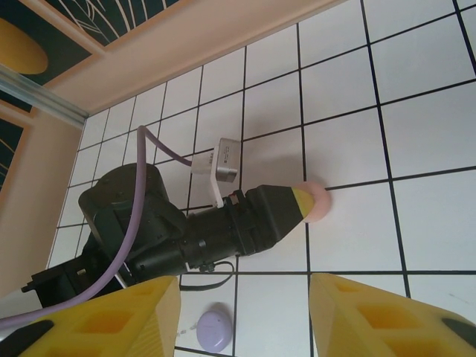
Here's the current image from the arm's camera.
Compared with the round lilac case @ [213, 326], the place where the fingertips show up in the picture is higher.
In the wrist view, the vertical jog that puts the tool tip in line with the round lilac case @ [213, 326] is 261 millimeters down.
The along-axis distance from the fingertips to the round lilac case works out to 184 millimeters.
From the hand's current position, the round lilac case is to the left.
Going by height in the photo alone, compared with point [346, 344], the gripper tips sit higher.
